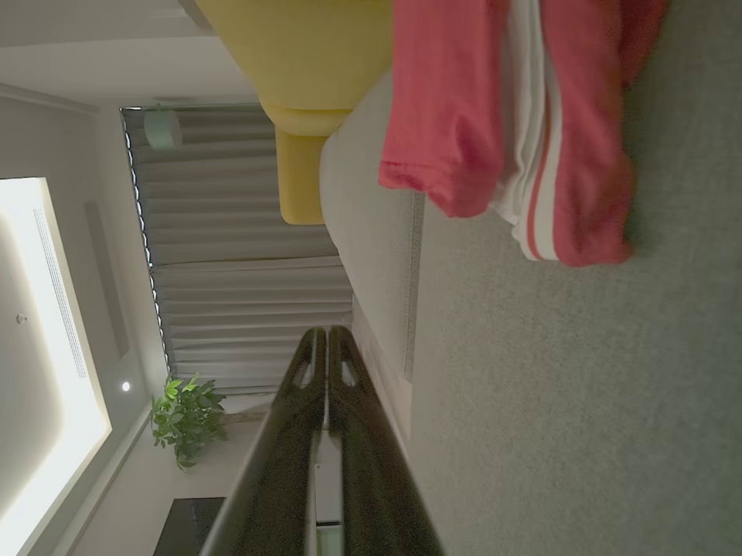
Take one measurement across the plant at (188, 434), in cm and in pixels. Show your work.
Actual size ≈ 72.9 cm
Edges: (185, 384), (190, 466)
Apparent size = √((190 − 185)² + (466 − 384)²) = 82 px
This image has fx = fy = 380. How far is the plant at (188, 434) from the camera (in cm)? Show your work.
Depth = focal length × actual size ÷ apparent size = 380 × 72.9 ÷ 82 = 337.8 cm
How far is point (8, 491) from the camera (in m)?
2.444
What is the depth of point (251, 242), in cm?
375.5
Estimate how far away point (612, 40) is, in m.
0.114
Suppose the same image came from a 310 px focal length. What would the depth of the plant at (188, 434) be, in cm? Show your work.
Depth = focal length × actual size ÷ apparent size = 310 × 72.9 ÷ 82 = 275.6 cm
